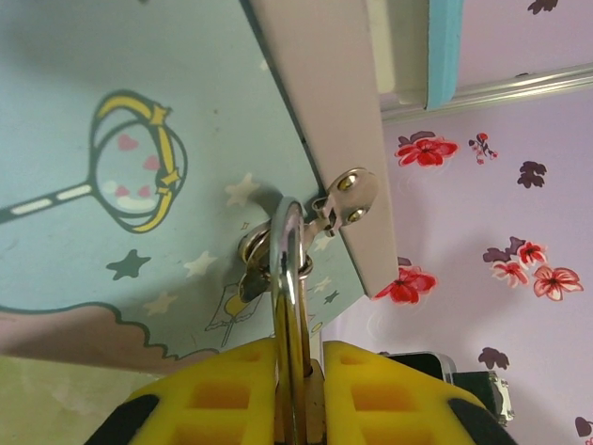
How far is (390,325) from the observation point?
2.078 feet

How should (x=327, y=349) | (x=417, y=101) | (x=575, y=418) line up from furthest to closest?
(x=575, y=418) > (x=417, y=101) > (x=327, y=349)

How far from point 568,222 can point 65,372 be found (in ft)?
2.41

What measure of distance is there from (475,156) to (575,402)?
0.43 m

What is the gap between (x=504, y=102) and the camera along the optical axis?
0.74 meters

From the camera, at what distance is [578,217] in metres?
0.62

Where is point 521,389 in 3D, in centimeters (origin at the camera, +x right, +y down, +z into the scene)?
(33.7, 25.0, 54.9)

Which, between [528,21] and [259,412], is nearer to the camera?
[259,412]

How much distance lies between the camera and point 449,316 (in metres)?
0.61

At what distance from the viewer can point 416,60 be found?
22.5 cm

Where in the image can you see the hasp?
[347, 194]

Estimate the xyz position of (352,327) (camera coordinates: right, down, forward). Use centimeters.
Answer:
(9.9, 18.5, 64.8)

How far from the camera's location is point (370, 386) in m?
0.07

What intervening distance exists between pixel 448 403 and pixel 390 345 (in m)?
0.60

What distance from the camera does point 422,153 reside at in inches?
29.34

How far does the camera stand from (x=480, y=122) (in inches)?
28.97

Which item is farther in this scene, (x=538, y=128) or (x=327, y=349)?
(x=538, y=128)
